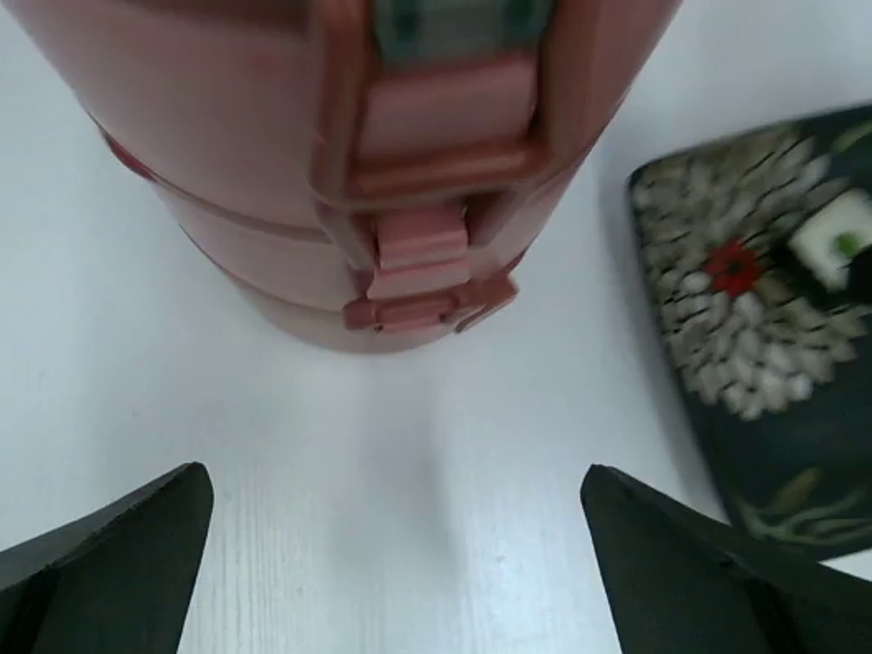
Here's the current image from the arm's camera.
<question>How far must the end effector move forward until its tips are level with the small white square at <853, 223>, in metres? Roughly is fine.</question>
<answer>I'd say 0.16m.</answer>
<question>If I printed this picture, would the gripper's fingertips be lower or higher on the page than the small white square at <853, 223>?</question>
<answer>In the picture, the gripper's fingertips appear lower than the small white square at <853, 223>.</answer>
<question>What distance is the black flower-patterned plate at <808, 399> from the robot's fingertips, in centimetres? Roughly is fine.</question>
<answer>Around 24cm, I'd say.</answer>
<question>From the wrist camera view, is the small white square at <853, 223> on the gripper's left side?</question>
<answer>No.</answer>
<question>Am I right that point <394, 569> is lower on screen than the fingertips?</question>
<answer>Yes.</answer>
